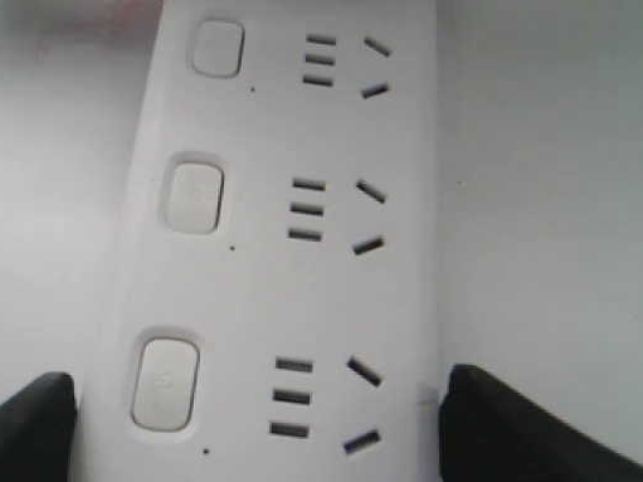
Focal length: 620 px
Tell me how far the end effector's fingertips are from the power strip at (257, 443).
13 millimeters.
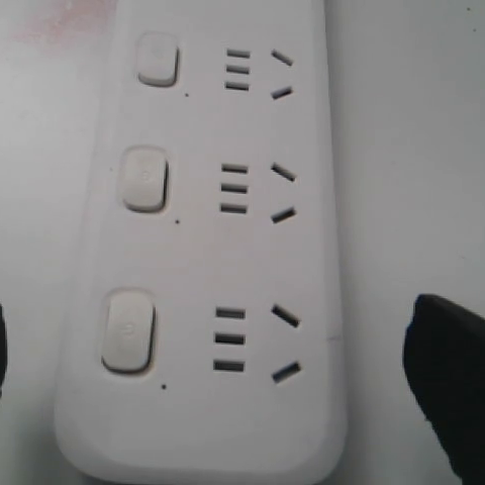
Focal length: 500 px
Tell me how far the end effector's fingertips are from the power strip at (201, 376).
6 millimeters.
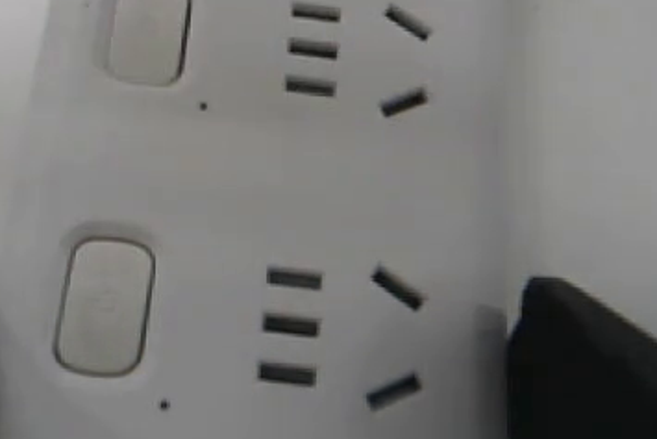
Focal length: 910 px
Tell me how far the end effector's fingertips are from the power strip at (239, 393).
10 millimeters.
